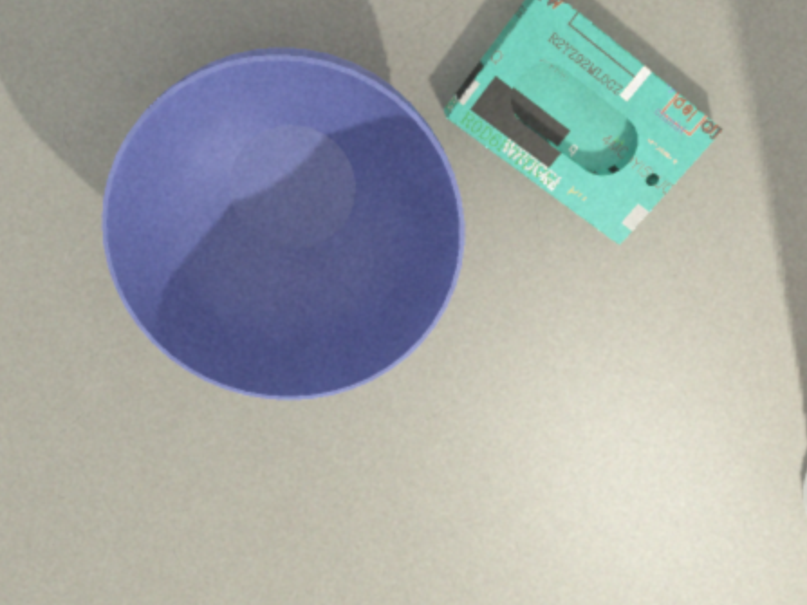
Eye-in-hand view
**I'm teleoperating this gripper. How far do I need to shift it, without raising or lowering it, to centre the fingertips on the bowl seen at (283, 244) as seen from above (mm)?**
36

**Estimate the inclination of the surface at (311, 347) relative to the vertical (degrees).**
23

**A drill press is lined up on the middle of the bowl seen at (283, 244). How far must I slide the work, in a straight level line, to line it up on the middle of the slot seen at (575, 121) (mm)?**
119

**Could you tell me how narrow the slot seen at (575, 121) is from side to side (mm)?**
26

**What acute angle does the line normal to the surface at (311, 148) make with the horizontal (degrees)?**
90

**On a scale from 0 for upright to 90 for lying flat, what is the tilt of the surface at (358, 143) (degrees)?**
56

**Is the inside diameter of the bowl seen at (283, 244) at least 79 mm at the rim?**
yes

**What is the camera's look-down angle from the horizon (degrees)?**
65

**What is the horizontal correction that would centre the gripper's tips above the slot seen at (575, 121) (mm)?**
94

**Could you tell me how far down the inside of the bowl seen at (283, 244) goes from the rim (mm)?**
66

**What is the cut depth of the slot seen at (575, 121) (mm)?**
9

